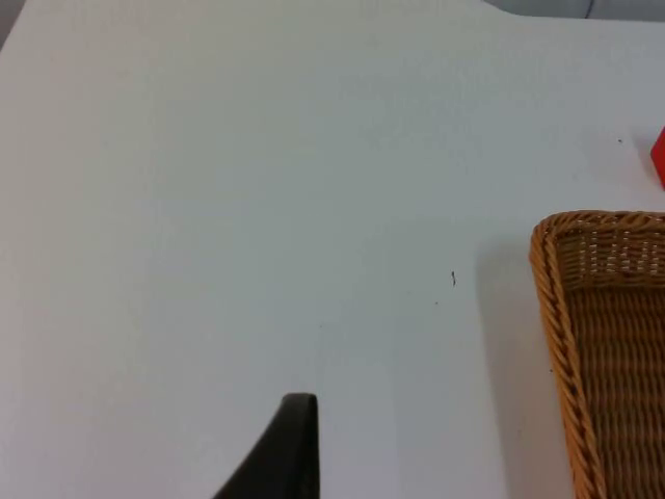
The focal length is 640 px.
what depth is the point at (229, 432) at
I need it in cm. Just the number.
41.0
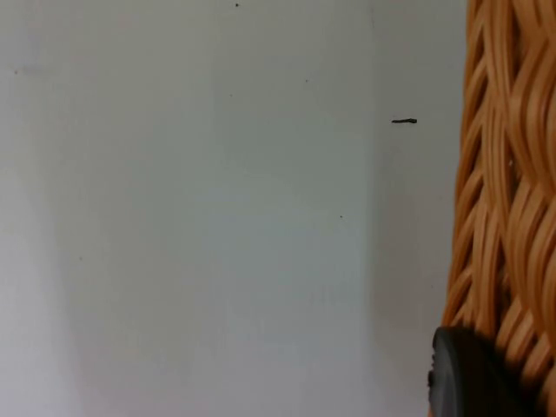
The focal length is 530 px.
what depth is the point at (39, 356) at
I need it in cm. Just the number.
23.0
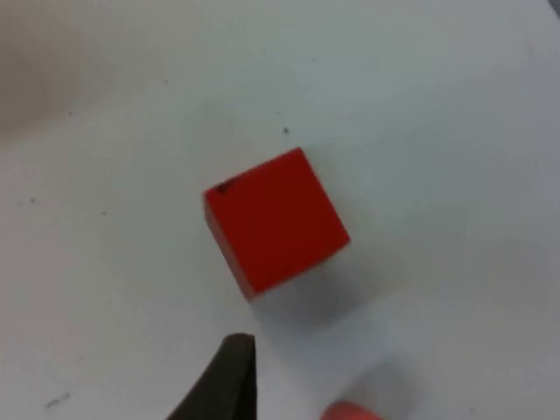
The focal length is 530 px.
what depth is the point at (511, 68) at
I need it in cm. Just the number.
32.2
